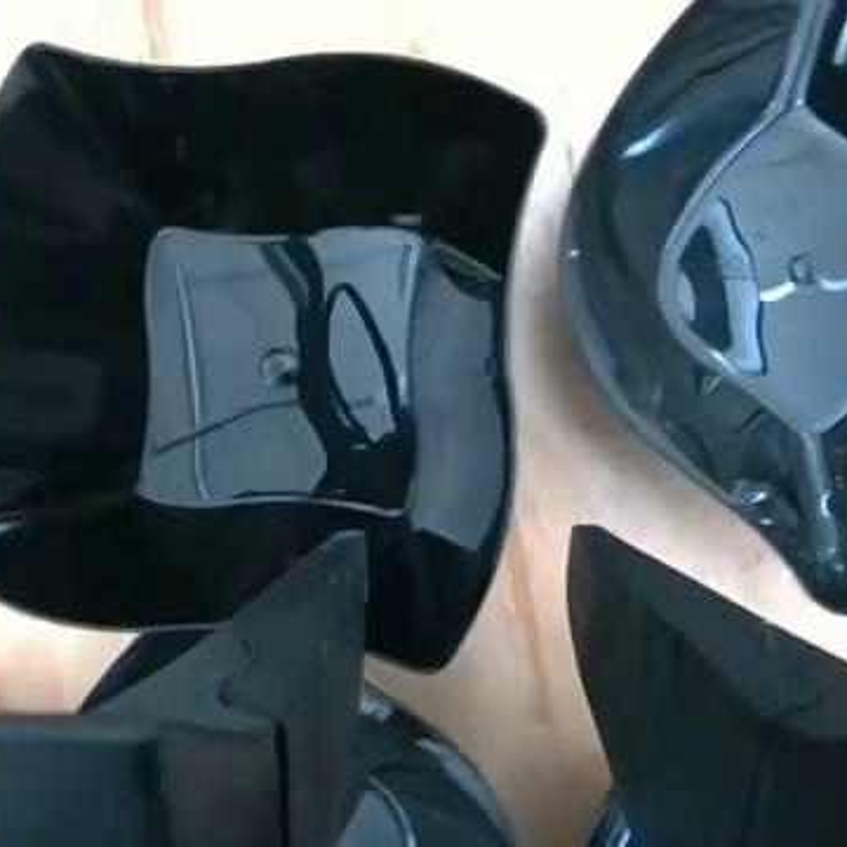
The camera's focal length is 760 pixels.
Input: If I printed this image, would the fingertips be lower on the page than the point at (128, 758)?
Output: No.
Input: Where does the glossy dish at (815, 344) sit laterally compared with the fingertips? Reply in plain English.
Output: Seen from the wrist camera, the glossy dish at (815, 344) is offset from the fingertips by 5.3 cm right.
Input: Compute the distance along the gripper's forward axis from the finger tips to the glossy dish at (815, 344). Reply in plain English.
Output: Looking down the gripper's axis, the fingertips are behind the glossy dish at (815, 344) by 1.3 cm.
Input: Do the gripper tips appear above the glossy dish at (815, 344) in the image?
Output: No.
